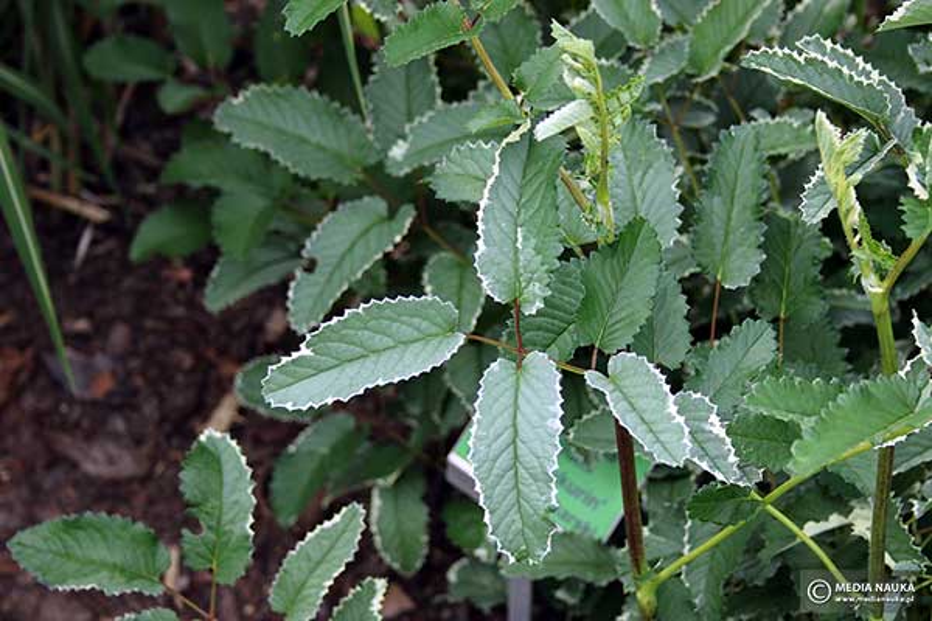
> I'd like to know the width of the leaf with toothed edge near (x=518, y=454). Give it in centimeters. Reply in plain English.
In reality, the leaf with toothed edge near (x=518, y=454) is 2.9 centimeters wide.
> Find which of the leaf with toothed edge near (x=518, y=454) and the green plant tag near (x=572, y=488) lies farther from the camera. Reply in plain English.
Between the leaf with toothed edge near (x=518, y=454) and the green plant tag near (x=572, y=488), the greater distance from the camera belongs to the green plant tag.
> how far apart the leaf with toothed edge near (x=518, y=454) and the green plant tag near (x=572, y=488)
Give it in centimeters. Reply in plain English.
The direct distance between the leaf with toothed edge near (x=518, y=454) and the green plant tag near (x=572, y=488) works out to 18.9 centimeters.
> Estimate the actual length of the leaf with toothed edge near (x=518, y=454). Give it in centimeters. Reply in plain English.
The span of the leaf with toothed edge near (x=518, y=454) along its longest direction is 6.5 centimeters.
